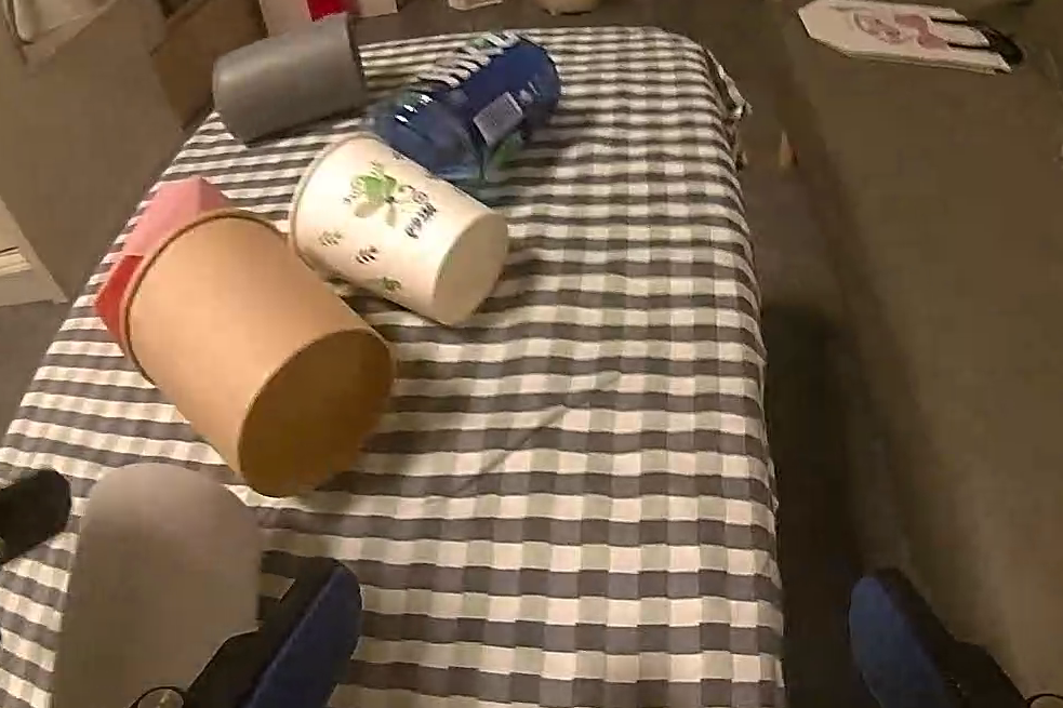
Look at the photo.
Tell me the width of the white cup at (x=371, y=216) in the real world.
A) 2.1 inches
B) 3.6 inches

A

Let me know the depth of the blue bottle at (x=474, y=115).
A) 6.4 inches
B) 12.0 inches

B

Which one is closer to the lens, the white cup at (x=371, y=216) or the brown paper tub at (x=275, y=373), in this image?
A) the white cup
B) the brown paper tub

B

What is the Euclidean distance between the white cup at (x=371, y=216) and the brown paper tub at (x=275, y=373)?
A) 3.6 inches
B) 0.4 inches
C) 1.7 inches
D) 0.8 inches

A

